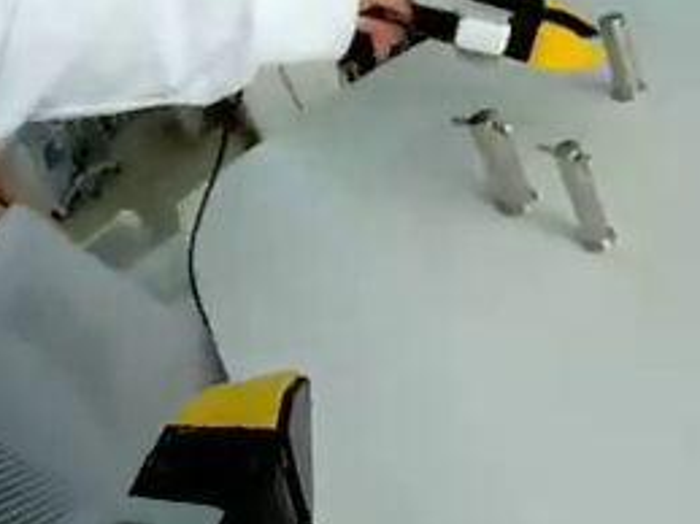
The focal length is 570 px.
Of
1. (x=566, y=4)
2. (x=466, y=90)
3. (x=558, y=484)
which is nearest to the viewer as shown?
(x=558, y=484)

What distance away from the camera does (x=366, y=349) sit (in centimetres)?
31.7

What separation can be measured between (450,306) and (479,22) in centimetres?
17.7

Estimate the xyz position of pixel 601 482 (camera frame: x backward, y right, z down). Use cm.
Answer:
(-19.2, 8.5, 8.7)

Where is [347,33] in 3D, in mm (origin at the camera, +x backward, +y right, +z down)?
(-357, -7, -145)

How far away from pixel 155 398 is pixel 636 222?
0.299 m

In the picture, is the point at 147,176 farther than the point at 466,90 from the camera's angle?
Yes

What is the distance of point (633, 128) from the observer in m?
0.342

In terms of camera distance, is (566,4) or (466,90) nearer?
(466,90)

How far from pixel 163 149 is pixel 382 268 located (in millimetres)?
3758

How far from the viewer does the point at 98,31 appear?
0.300 metres

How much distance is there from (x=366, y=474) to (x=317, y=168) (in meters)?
0.335

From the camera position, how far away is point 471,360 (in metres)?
0.272

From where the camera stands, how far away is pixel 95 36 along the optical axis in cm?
30.1

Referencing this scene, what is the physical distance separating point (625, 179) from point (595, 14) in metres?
0.320

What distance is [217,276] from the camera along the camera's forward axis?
1.535ft

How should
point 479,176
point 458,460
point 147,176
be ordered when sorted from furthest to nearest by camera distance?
point 147,176 → point 479,176 → point 458,460

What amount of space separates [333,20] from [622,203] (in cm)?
21.5

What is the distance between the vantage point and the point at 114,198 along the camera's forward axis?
3.519 metres

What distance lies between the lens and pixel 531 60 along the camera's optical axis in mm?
344

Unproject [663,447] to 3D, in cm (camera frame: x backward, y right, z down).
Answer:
(-18.6, 10.9, 7.5)

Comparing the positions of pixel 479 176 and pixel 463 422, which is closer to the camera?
pixel 463 422

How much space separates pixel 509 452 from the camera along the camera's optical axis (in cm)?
22.4
